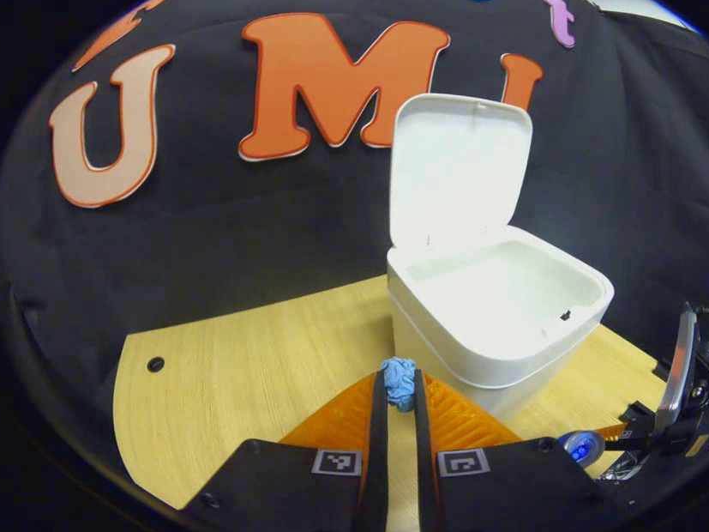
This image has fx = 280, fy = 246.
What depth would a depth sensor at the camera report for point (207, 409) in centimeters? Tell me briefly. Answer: The camera is separated from point (207, 409) by 38.9cm.
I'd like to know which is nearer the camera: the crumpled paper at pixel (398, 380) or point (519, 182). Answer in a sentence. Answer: Comparing the crumpled paper at pixel (398, 380) with point (519, 182), the nearer to the camera is the crumpled paper at pixel (398, 380).
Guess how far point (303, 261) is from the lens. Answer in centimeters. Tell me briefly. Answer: The distance from the camera to point (303, 261) is 55.5cm.
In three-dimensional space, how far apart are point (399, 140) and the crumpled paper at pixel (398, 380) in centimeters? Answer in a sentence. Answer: In the real scene, point (399, 140) and the crumpled paper at pixel (398, 380) are separated by 21.8cm, point to point.
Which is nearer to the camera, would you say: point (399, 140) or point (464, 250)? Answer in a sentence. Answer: Checking point (399, 140) against point (464, 250), the one with less depth is point (399, 140).
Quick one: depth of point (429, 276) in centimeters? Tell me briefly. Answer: The camera sees point (429, 276) at a depth of 32.4cm.
